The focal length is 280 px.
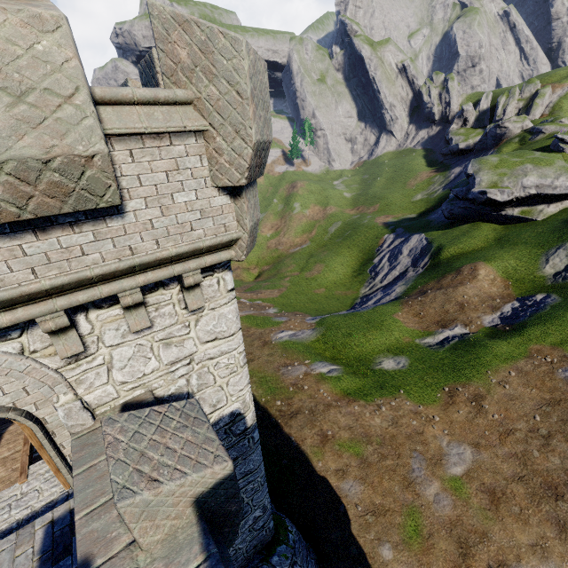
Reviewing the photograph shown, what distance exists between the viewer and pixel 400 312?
28.4 m

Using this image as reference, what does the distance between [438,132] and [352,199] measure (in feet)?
90.2

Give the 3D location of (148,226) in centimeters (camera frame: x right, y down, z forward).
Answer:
(-197, -83, 413)

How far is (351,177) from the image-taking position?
76812mm

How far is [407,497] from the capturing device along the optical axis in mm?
13898

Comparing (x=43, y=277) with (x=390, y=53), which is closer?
(x=43, y=277)

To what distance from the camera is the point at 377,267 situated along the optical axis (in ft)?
143

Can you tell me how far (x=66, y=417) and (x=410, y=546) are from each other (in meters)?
14.9

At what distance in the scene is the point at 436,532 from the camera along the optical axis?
1262 cm

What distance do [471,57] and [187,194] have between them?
4375 inches

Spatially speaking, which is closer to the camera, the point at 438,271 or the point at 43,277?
the point at 43,277

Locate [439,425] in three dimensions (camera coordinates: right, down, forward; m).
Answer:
(9.36, 8.50, 17.06)

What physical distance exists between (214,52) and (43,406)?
21.2 ft

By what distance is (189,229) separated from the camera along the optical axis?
4.50 meters

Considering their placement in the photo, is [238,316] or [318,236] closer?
[238,316]

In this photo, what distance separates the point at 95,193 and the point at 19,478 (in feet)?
23.3

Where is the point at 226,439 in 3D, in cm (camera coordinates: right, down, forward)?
(-148, 402, 732)

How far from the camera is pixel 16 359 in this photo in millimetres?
4055

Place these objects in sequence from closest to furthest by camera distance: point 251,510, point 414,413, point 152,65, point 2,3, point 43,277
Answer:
point 2,3, point 43,277, point 152,65, point 251,510, point 414,413

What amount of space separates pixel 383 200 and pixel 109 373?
64.3 metres

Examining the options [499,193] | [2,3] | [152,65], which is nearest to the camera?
[2,3]

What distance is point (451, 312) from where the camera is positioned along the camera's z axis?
26.5 metres

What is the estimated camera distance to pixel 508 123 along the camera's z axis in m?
48.2
